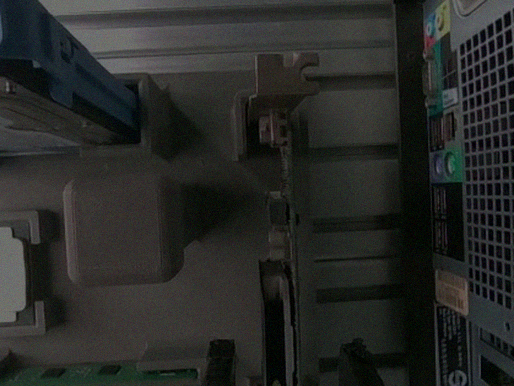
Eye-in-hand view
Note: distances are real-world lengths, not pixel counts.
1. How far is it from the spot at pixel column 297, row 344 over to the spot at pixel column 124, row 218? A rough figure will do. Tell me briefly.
About 10cm apart.
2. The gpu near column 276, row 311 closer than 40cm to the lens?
yes
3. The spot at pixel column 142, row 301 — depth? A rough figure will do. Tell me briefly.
Approximately 26cm.
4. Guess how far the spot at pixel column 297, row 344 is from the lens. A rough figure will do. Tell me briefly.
19cm, roughly.
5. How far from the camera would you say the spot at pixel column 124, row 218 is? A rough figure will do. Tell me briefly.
Approximately 13cm.
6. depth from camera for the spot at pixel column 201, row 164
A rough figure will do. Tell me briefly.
27cm.
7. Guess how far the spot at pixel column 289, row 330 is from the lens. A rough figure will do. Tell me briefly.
Its depth is about 19cm.
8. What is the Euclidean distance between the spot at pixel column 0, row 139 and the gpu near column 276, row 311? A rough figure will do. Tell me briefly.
~13cm
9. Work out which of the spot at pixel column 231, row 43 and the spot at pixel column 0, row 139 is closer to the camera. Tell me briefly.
Pretty sure it's the spot at pixel column 0, row 139.
